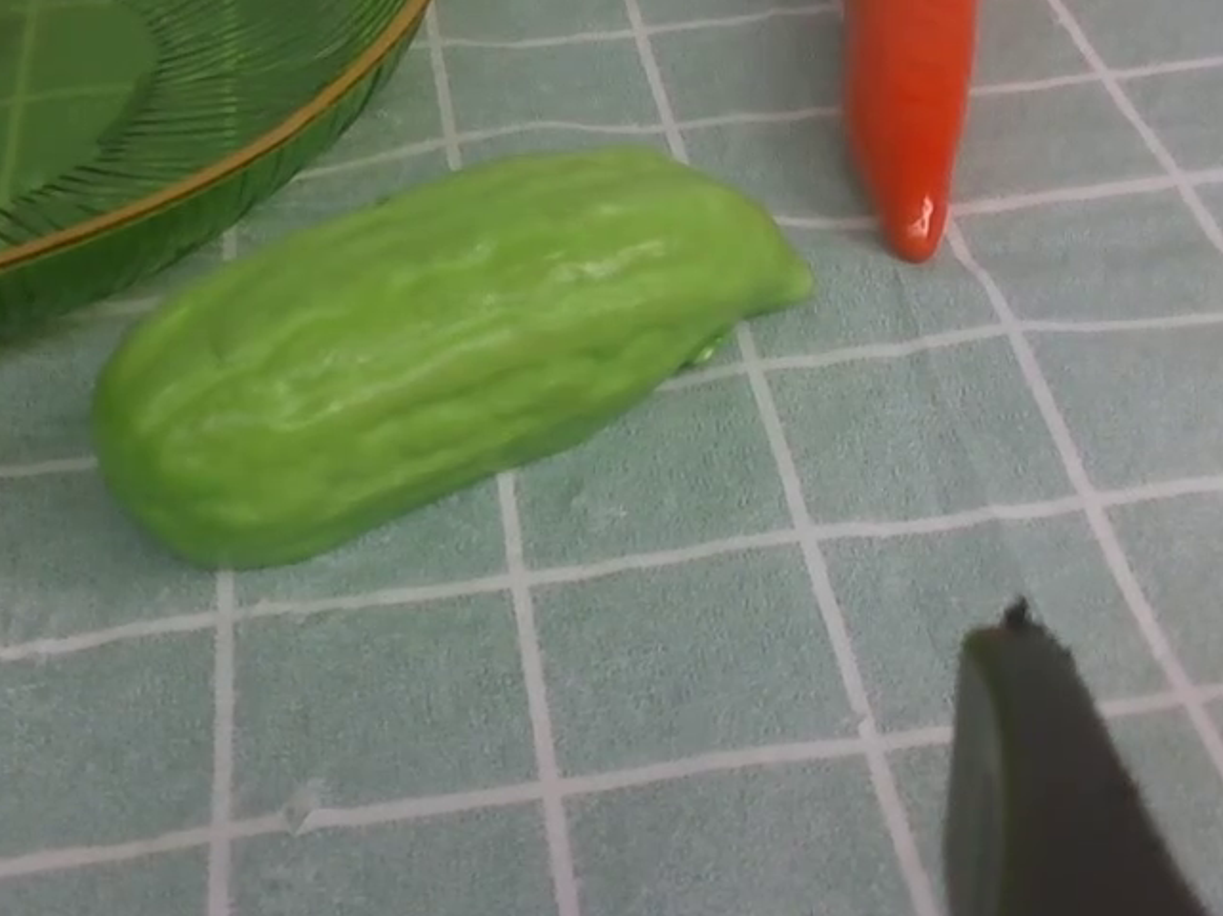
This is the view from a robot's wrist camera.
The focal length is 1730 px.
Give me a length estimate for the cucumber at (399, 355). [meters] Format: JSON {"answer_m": 0.117}
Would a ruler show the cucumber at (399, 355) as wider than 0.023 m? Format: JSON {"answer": true}
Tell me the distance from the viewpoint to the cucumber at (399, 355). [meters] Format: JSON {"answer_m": 0.264}
